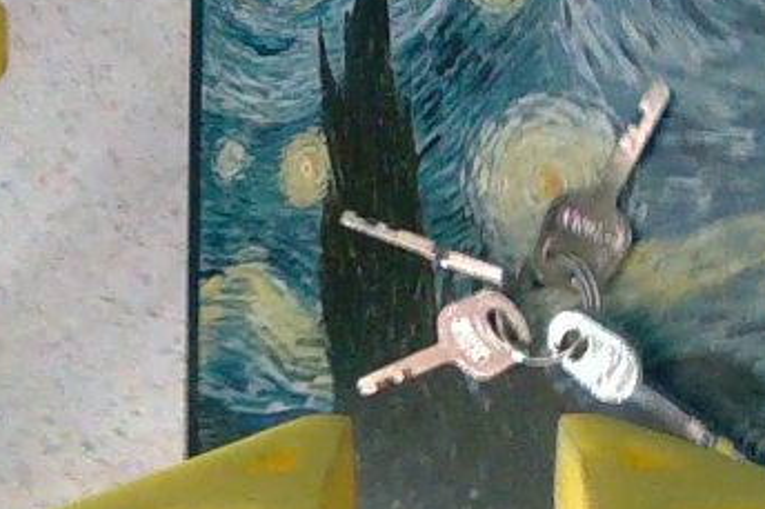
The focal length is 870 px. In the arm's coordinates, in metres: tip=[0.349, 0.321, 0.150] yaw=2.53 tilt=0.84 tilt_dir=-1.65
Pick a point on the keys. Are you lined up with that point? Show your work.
Keys: pixel (517, 316)
Where the gripper would land if lowered vertically: (618, 421)
Offset right in the image ~ -0.016 m
Offset up in the image ~ 0.017 m
Image right, in the arm's axes = (cos(yaw), sin(yaw)) = (cos(2.53), sin(2.53)) = (-0.819, 0.574)
Image up, in the arm's axes = (-sin(yaw), cos(yaw)) = (-0.574, -0.819)
Move = offset right * image right + offset up * image up = -0.016 * (-0.819, 0.574) + 0.017 * (-0.574, -0.819) = (0.003, -0.023) m
New position = tip + move = (0.349, 0.321) + (0.003, -0.023) = (0.352, 0.298) m
Distance to move = sqrt(0.003**2 + (-0.023)**2) = 0.023 m
Lined up (within 0.02 m)? 0.023 >= 0.02, so no
